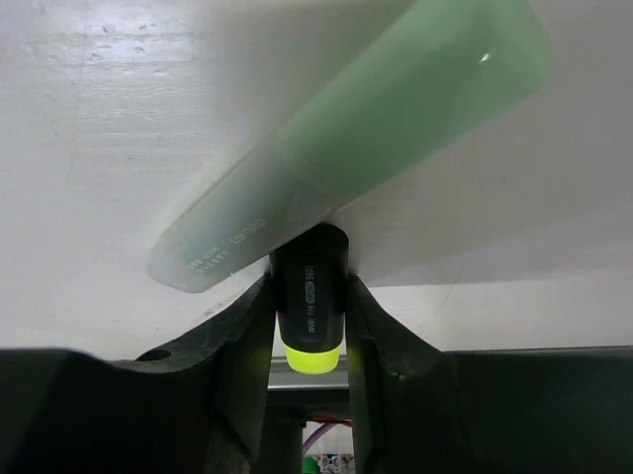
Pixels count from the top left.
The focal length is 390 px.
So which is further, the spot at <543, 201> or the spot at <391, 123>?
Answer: spot at <543, 201>
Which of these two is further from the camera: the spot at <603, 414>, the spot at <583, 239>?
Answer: spot at <583, 239>
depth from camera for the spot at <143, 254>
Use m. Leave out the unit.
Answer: 0.132
